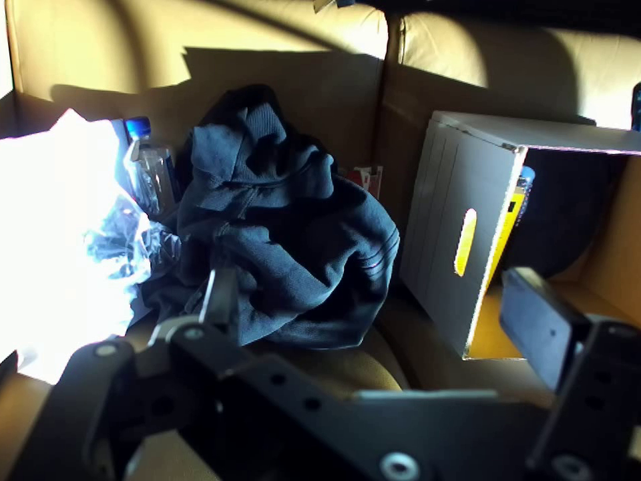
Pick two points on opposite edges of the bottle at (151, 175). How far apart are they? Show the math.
Actual size ~ 14.7 cm
Edge pixels: (142, 117), (158, 218)
Size in pixels = sqrt((158 - 142)**2 + (218 - 117)**2) = 102 px
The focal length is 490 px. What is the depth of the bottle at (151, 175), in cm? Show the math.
Distance from the camera = focal length * actual size / size in pixels = 490 * 14.7 / 102 = 70.6 cm
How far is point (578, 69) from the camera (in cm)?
87.7
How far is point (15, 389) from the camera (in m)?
0.64
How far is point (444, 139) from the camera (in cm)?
79.2
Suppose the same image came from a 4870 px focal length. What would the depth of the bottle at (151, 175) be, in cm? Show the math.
Distance from the camera = focal length * actual size / size in pixels = 4870 * 14.7 / 102 = 701.9 cm
